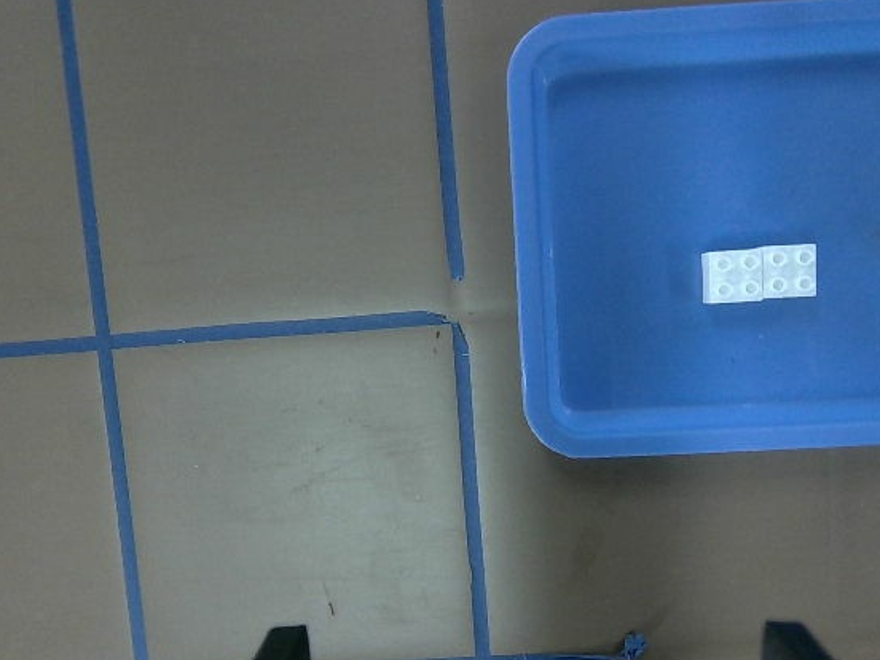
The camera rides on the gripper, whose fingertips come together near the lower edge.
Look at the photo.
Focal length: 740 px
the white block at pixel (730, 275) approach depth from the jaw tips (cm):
31
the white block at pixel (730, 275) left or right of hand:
right
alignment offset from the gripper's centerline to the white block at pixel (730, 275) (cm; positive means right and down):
14, -8
